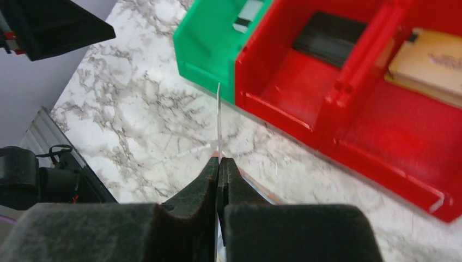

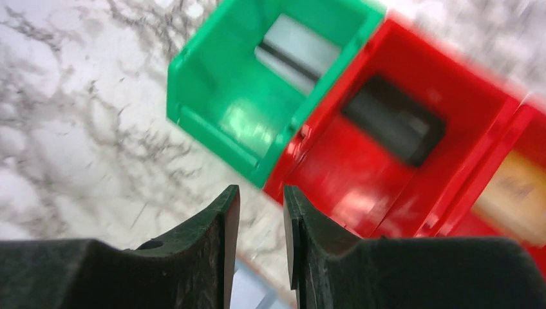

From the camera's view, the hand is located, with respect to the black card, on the left.
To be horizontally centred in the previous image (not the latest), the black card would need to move left.
